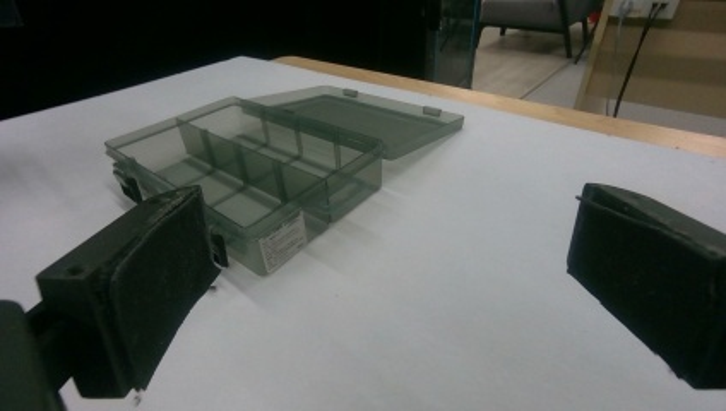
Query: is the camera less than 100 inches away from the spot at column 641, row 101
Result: Yep
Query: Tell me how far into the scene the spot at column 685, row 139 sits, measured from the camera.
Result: Approximately 15.0 inches
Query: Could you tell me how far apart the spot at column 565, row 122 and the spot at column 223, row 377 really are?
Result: Approximately 16.9 inches
